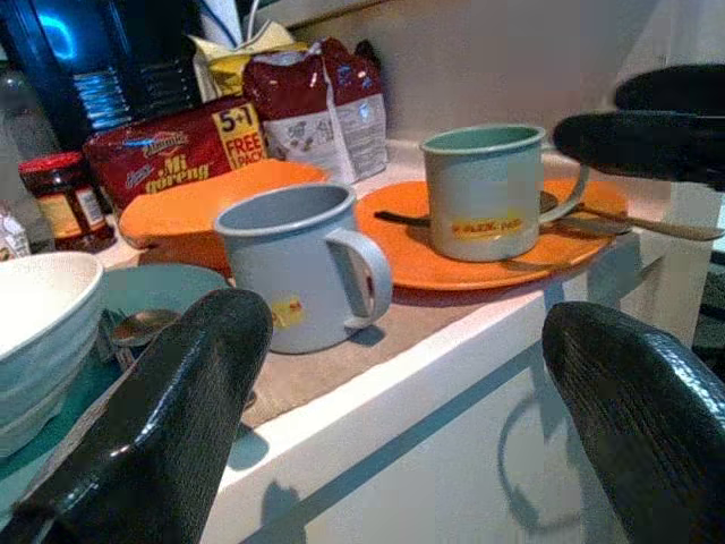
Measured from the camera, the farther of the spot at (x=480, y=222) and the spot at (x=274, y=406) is the spot at (x=480, y=222).
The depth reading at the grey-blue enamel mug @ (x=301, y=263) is 247 millimetres.
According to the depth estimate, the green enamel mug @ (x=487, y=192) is 305 millimetres from the camera.
